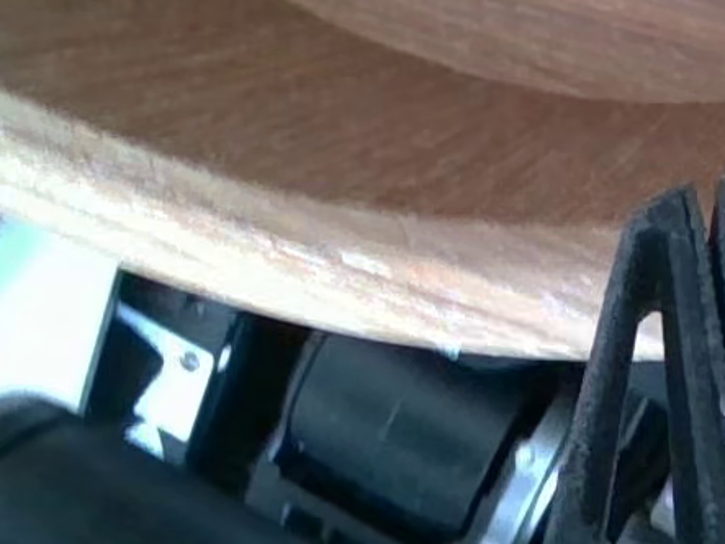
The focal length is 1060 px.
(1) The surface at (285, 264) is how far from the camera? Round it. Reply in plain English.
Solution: Seen from the camera, the surface at (285, 264) lies at a depth of 15 cm.
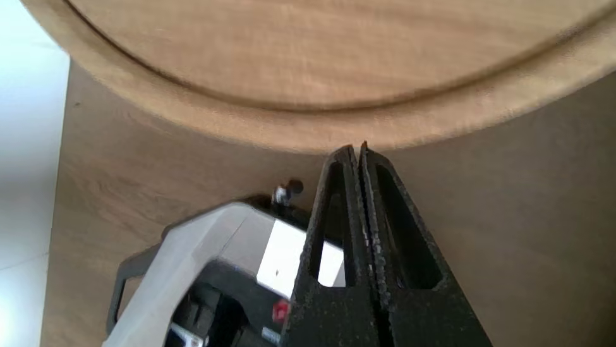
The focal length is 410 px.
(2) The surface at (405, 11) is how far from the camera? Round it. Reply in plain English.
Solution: Seen from the camera, the surface at (405, 11) lies at a depth of 15 cm.
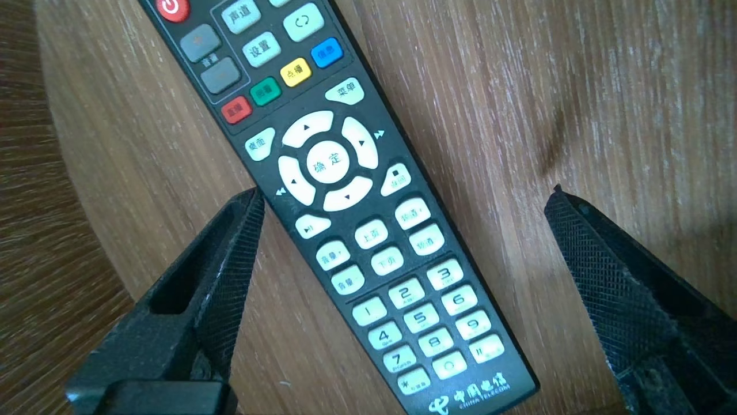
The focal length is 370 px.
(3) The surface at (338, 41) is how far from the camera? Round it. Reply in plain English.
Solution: Seen from the camera, the surface at (338, 41) lies at a depth of 11 cm.
